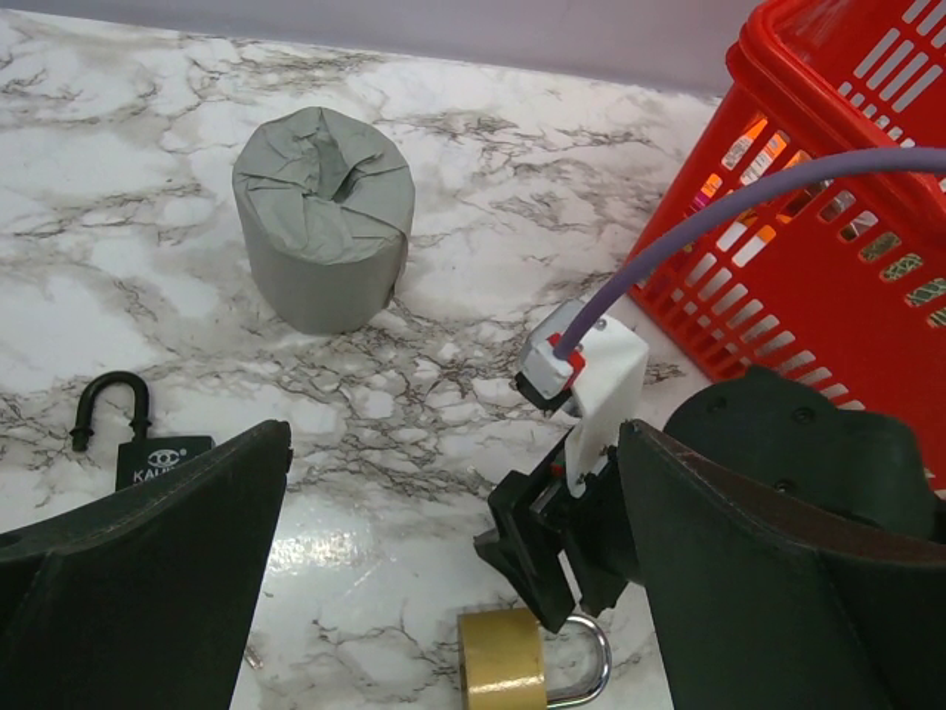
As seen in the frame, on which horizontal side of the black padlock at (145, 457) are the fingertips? Right
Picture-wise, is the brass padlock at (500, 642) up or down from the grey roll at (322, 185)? Down
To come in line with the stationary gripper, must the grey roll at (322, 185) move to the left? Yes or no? No
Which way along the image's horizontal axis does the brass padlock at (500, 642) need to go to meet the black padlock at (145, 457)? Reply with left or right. Left
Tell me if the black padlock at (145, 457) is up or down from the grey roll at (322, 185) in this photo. Down
